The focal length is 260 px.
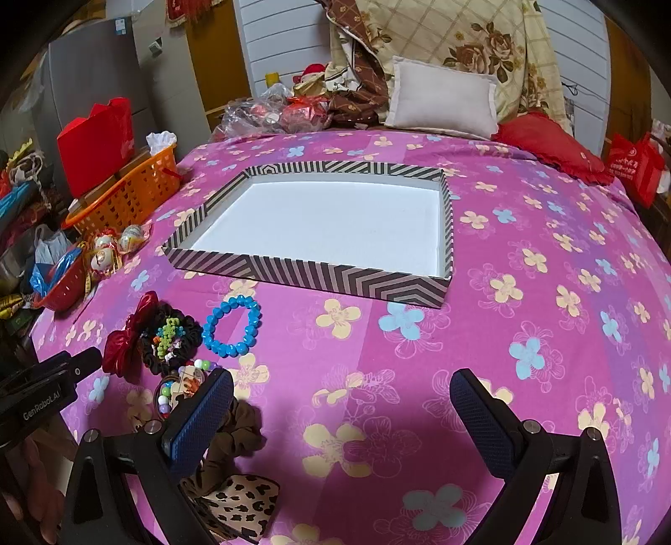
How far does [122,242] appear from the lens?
32.1 centimetres

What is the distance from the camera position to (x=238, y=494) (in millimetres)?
122

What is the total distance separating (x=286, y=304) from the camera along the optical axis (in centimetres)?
23.2

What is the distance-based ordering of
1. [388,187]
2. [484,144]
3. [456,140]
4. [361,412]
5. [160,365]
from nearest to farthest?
[361,412]
[160,365]
[388,187]
[484,144]
[456,140]

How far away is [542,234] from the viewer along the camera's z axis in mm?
264

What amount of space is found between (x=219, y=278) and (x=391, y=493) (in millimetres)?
260

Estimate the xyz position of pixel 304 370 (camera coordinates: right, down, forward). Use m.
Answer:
(-0.025, 0.054, 0.188)

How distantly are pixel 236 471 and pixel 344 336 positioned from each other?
133 millimetres

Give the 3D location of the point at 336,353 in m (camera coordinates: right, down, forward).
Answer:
(-0.001, 0.042, 0.195)

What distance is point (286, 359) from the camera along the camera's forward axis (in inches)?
7.70

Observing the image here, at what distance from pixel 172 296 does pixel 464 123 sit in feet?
3.045

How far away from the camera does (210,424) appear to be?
7.9 cm

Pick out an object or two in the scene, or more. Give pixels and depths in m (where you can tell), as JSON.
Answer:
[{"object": "blue bead bracelet", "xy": [231, 327]}, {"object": "black scrunchie", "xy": [172, 335], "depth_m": 0.198}, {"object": "red cushion", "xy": [550, 146]}, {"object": "shiny red bow", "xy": [126, 339], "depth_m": 0.193}, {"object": "empty striped box", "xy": [336, 272], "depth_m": 0.208}, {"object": "orange basket", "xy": [130, 193], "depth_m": 0.373}]

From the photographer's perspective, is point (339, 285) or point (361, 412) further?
point (339, 285)

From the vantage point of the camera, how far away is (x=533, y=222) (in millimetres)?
282

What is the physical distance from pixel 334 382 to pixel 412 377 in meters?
0.056

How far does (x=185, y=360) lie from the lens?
0.196 metres

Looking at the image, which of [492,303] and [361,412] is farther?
[492,303]
